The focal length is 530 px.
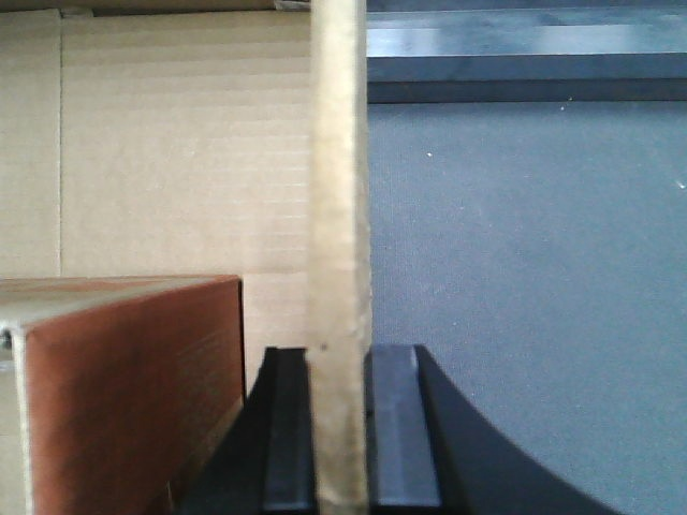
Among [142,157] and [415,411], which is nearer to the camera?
[415,411]

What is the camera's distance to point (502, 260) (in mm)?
569

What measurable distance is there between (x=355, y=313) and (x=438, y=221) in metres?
0.523

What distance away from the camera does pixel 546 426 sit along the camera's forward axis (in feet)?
1.522

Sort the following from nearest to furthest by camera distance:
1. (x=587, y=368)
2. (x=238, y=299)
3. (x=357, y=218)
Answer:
(x=357, y=218), (x=238, y=299), (x=587, y=368)

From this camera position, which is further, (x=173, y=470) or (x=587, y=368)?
(x=587, y=368)

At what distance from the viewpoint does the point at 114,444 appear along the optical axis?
129 mm

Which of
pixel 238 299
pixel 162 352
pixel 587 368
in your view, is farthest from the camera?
pixel 587 368

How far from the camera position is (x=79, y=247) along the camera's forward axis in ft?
0.888

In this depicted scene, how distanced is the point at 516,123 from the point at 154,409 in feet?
2.089

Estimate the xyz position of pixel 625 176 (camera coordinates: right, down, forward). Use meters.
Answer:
(0.335, -0.074, 0.637)

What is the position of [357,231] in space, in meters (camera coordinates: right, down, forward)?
(0.002, -0.001, 0.087)

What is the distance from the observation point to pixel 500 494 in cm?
6.5

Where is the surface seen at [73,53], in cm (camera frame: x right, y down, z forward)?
(-14.1, -9.7, 28.0)

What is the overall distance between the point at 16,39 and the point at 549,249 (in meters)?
0.506

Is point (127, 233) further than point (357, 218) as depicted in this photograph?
Yes

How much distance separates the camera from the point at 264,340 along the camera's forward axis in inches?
10.18

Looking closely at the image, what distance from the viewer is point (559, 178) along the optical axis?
0.638 metres

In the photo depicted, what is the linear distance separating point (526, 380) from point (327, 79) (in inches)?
18.29

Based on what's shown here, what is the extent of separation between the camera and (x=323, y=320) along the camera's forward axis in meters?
0.084

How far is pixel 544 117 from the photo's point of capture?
69.3cm

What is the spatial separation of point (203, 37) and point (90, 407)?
0.698ft

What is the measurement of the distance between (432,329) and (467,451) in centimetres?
46.2
